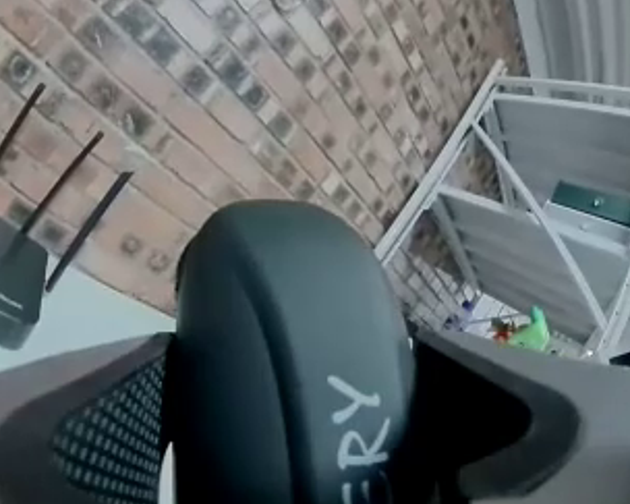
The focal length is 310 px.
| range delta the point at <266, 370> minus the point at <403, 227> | -31.1 in |
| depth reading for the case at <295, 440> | 3.2 in |
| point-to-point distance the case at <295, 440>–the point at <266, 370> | 0.8 in |
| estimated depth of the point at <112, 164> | 17.2 in |
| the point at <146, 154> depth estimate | 18.1 in |
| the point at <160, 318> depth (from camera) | 23.0 in |
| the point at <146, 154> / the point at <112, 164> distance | 2.3 in |
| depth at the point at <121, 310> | 19.5 in |
